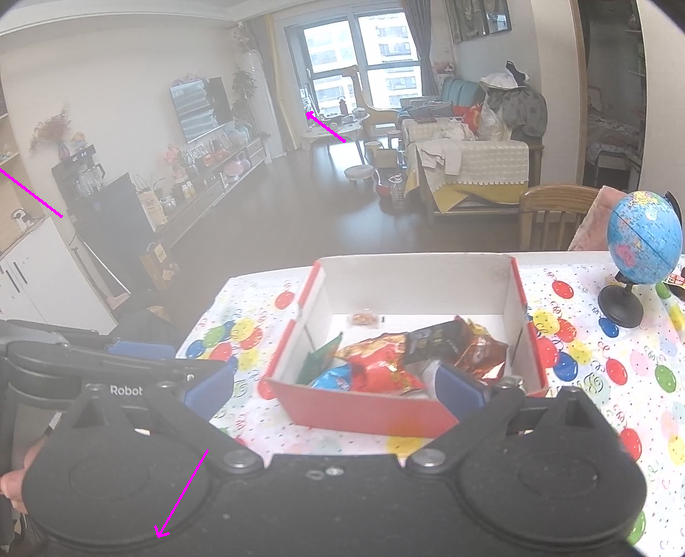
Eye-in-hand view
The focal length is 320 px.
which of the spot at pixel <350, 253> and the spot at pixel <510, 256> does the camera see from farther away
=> the spot at pixel <350, 253>
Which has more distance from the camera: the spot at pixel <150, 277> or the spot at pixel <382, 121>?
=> the spot at pixel <382, 121>
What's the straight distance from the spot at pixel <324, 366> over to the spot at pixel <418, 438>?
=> 0.14 m
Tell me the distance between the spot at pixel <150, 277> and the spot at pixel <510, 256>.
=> 2.35 m
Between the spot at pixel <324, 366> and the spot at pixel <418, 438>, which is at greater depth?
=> the spot at pixel <324, 366>
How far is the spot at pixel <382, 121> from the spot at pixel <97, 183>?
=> 3.65 m
